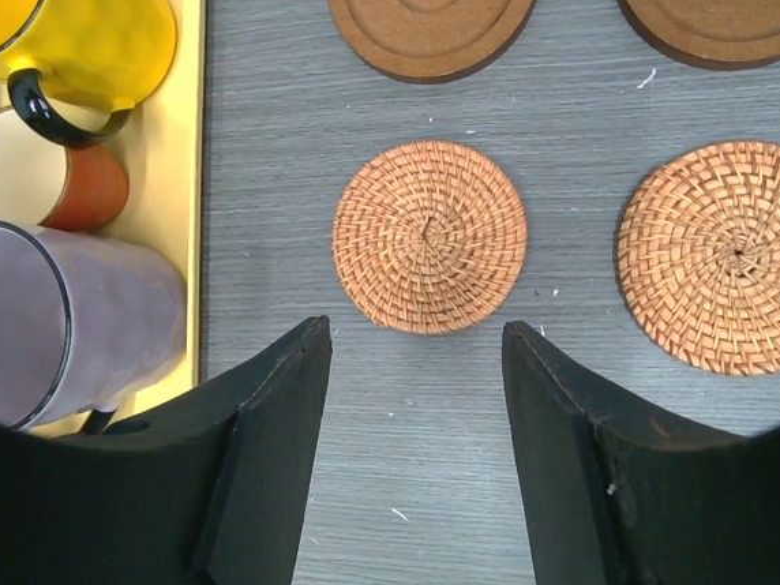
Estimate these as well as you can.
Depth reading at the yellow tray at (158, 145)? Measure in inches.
11.8 inches
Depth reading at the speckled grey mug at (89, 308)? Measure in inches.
8.6 inches
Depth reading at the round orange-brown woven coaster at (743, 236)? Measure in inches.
9.5 inches
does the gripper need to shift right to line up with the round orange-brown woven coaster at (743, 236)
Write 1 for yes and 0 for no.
1
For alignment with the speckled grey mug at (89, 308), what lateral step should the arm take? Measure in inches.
Left by 5.3 inches
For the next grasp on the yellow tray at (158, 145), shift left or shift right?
Left
